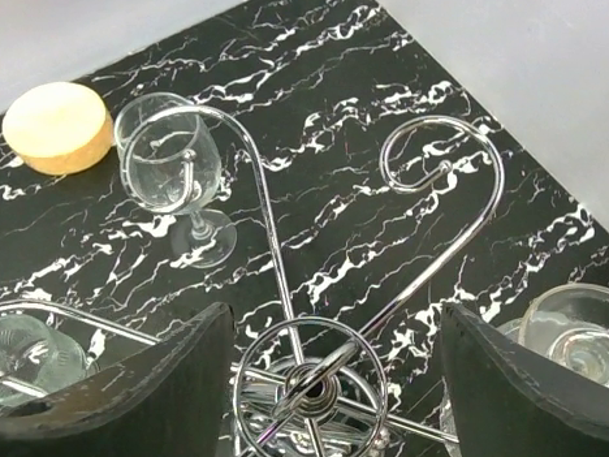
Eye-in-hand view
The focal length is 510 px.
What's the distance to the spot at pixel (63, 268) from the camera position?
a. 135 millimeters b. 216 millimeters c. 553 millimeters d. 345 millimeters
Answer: c. 553 millimeters
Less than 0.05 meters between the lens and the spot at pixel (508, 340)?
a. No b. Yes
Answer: a. No
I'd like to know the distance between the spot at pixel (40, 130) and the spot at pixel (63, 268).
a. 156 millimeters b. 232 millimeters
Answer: a. 156 millimeters
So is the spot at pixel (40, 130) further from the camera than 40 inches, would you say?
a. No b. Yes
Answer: a. No
